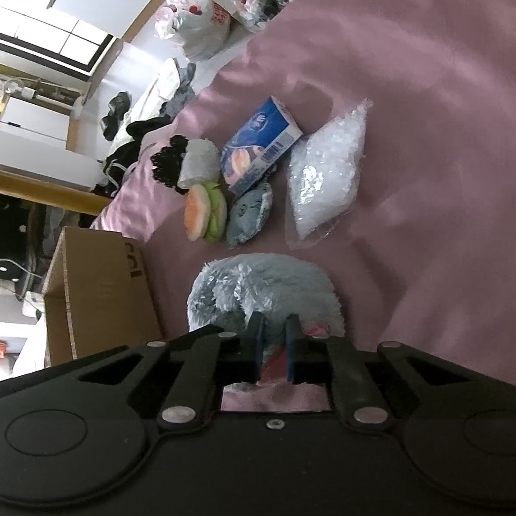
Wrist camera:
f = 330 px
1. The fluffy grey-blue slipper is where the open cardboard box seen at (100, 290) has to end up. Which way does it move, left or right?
right
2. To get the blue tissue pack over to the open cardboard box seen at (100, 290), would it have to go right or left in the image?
left
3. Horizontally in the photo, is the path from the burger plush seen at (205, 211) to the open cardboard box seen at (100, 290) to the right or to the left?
left
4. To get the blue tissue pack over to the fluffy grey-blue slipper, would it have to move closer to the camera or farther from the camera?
closer
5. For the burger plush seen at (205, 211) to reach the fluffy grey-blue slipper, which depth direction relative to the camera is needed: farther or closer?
closer
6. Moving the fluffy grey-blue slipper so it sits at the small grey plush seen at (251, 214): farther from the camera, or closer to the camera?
farther
